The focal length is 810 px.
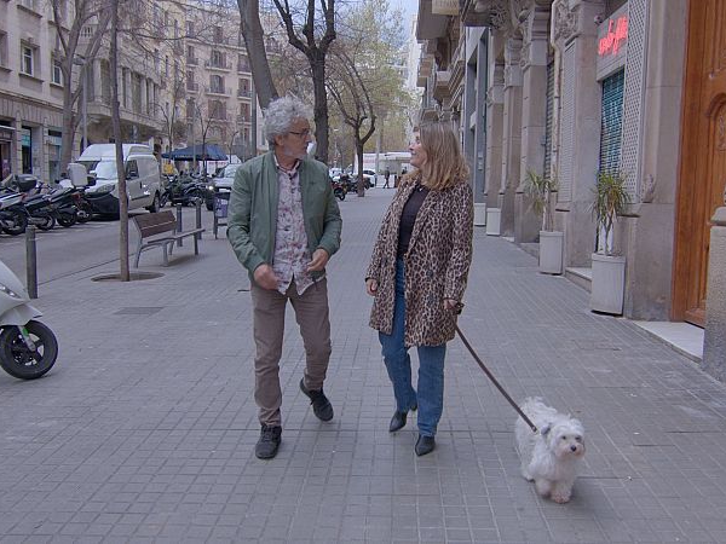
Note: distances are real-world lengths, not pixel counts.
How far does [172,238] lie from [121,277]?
2.06 metres

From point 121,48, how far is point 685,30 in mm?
37958

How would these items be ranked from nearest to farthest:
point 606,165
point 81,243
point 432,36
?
point 606,165, point 81,243, point 432,36

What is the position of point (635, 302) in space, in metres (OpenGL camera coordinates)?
(2.68, -0.30, -8.06)

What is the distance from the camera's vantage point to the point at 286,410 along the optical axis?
5336mm

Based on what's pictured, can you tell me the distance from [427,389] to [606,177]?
4836mm

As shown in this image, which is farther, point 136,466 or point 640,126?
point 640,126

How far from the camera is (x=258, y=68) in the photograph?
14691 millimetres

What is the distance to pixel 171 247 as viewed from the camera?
46.8ft

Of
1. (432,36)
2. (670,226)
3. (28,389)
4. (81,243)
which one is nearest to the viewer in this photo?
(28,389)

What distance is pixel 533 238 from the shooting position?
16.2 m

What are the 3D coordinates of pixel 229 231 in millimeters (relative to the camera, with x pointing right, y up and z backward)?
(-723, 219, -4374)

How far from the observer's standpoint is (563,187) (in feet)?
39.2

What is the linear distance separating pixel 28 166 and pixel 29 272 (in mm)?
30126

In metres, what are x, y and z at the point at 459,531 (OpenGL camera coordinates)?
(0.42, -1.14, -3.58)

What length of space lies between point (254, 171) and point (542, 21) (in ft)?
39.9

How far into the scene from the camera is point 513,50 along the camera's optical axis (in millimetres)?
18091

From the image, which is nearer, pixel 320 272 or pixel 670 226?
pixel 320 272

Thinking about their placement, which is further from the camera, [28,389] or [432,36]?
[432,36]

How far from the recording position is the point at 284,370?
635 centimetres

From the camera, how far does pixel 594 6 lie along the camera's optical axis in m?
11.1

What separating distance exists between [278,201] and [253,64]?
11063 millimetres

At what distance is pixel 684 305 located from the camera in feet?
25.9
